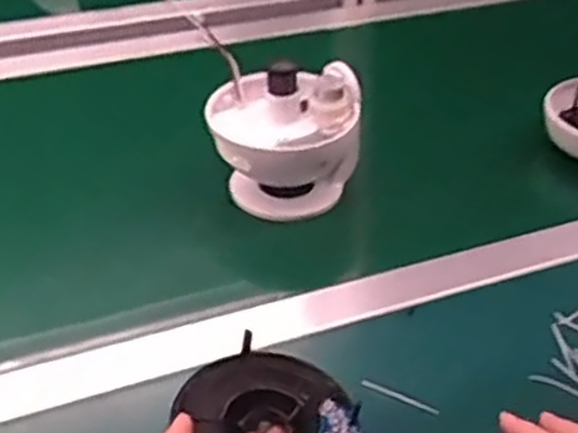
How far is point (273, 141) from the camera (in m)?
0.615
